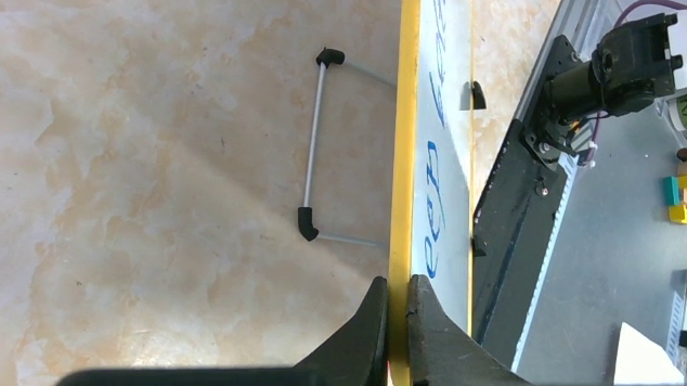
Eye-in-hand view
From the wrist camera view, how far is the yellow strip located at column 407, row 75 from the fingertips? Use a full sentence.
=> Distance from the claw tips to the yellow strip located at column 407, row 75 is estimated at 0.069 m.
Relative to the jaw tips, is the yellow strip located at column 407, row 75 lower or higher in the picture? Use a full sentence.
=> The yellow strip located at column 407, row 75 is higher in the picture.
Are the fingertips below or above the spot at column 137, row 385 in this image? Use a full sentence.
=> The fingertips appear above the spot at column 137, row 385 in the image.
